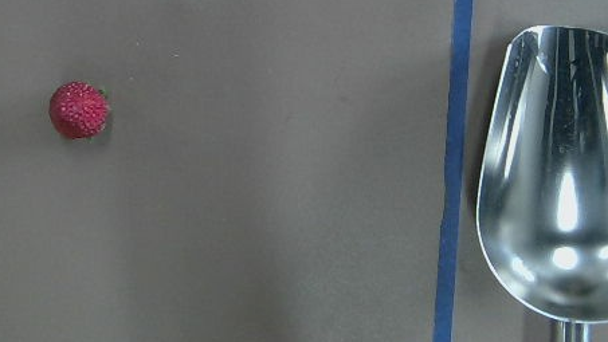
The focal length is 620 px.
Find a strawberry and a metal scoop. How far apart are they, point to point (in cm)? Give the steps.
Strawberry: at (79, 107), depth ~ 33.3 cm
Metal scoop: at (577, 193), depth ~ 32.6 cm
Difference in the image plane ~ 26.8 cm
Depth difference = 33.3 - 32.6 = 0.7 cm
Distance = sqrt(difference in the image plane**2 + depth difference**2) = sqrt(26.8**2 + 0.7**2) = 26.8 cm
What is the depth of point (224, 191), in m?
0.355
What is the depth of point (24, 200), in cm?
36.4
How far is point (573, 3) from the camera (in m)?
0.333
